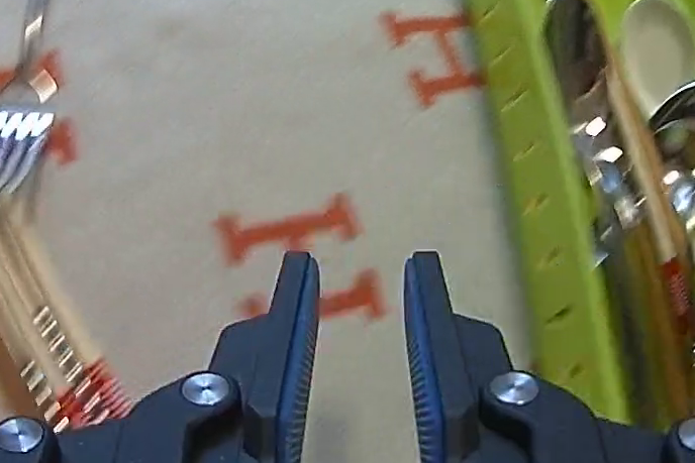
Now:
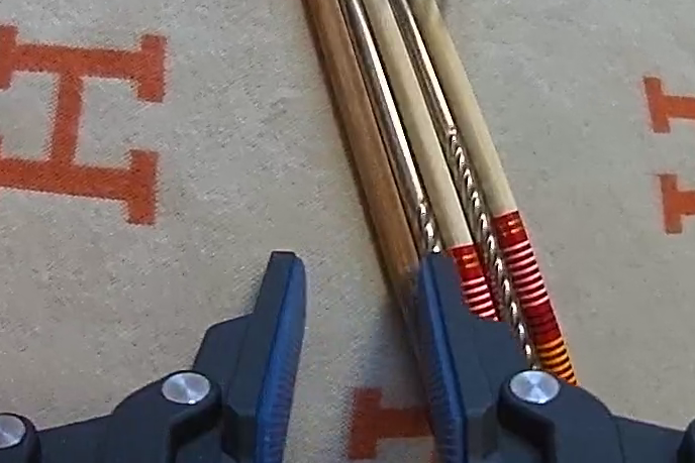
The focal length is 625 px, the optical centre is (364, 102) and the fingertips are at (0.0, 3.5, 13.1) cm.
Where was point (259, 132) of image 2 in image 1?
out of view
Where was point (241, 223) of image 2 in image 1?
out of view
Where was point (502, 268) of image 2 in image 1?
[98, 404]
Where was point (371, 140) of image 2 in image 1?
out of view
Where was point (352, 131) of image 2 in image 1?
out of view
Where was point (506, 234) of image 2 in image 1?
[97, 378]
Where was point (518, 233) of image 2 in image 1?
[107, 375]
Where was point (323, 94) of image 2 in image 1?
out of view
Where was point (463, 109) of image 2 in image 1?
[44, 291]
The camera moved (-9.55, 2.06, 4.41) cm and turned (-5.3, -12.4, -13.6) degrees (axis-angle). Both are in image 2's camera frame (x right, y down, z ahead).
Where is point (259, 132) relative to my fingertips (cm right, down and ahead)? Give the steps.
Same point in image 1: out of view, so can't triangulate
Depth by eye: about 15.0 cm
Right of the camera = (x - centre x) * depth / focal length = (259 - 364) * 15.0 / 625 = -2.5 cm
Down from the camera = (y - centre y) * depth / focal length = (132 - 102) * 15.0 / 625 = 0.7 cm
From the fingertips = (right, down, depth) - fingertips = (-2.5, 0.7, 15.0) - (0.0, 3.5, 13.1) = (-2.5, -2.8, 1.9) cm
Between the fingers? no
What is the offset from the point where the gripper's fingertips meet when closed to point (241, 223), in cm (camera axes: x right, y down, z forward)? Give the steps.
Same point in image 1: out of view, so can't triangulate
Depth by eye: about 14.2 cm
Right of the camera = (x - centre x) * depth / focal length = (241 - 364) * 14.2 / 625 = -2.8 cm
Down from the camera = (y - centre y) * depth / focal length = (223 - 102) * 14.2 / 625 = 2.7 cm
From the fingertips = (right, down, depth) - fingertips = (-2.8, 2.7, 14.2) - (0.0, 3.5, 13.1) = (-2.8, -0.8, 1.1) cm
Between the fingers? maybe
